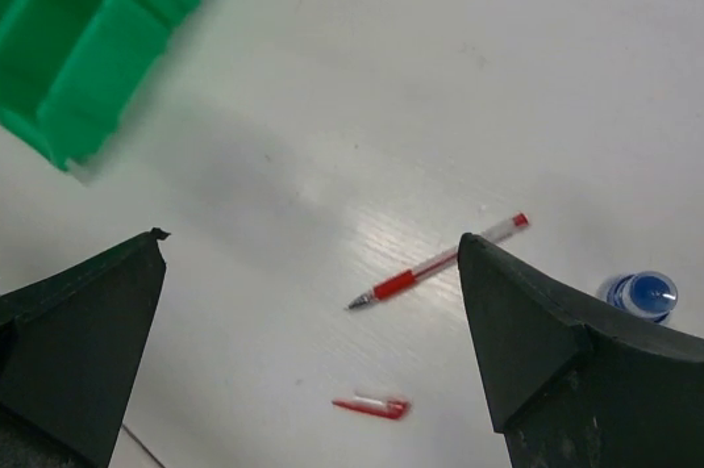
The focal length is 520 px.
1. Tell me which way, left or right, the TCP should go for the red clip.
right
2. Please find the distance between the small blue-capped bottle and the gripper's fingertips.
5.5 inches
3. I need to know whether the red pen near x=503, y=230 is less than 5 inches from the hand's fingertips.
no
